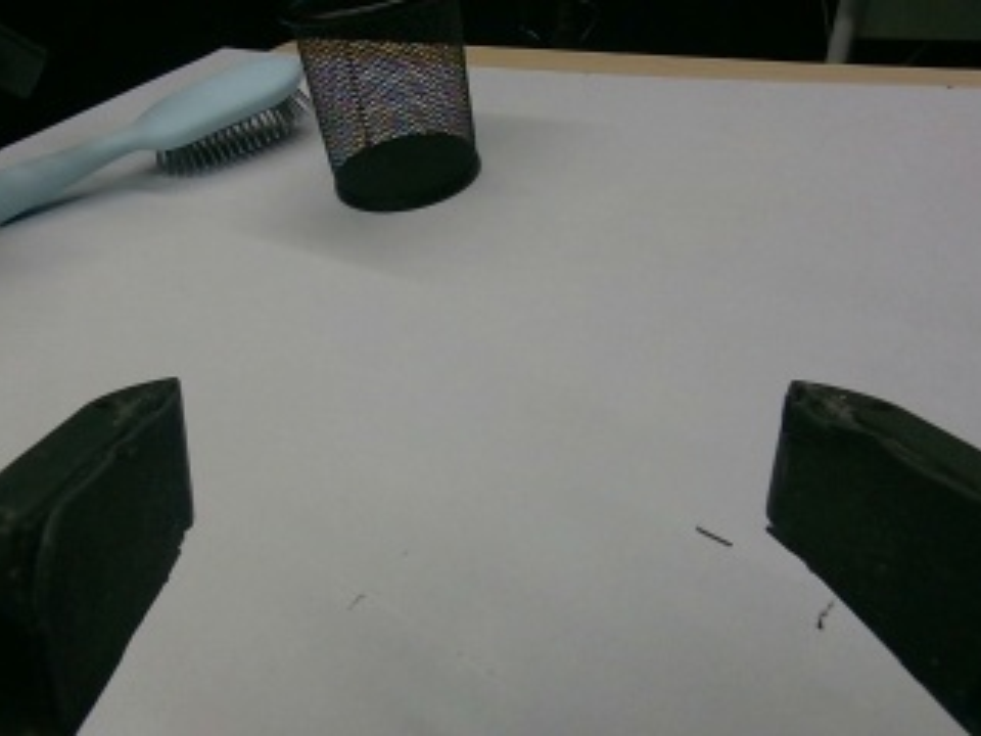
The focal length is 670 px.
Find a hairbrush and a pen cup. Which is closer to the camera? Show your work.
Hairbrush: at (237, 111), depth ≈ 41.8 cm
Pen cup: at (381, 47), depth ≈ 29.6 cm
Depths: 29.6 < 41.8
Closer to the camera: pen cup
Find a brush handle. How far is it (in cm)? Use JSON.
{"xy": [26, 185], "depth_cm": 42.5}
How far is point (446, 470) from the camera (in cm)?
21.5
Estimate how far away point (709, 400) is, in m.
0.218
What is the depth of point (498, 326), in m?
0.266
